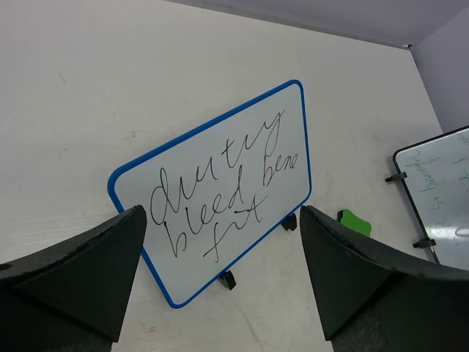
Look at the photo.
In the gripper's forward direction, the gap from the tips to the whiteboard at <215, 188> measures 13.3 centimetres.
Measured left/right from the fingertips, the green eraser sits 21.4 centimetres right.
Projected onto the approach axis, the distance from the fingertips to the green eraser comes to 20.8 centimetres.
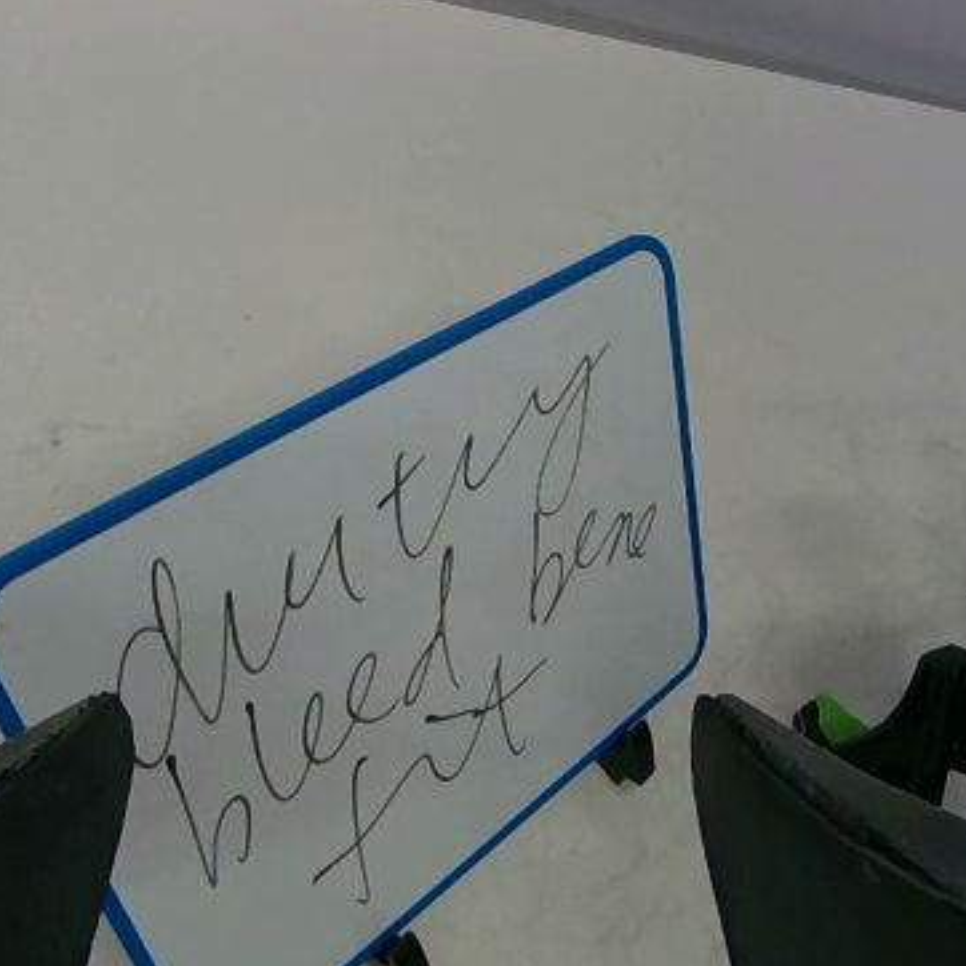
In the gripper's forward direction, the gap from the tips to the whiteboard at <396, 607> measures 14.4 centimetres.
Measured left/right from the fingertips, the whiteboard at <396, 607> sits 1.5 centimetres left.
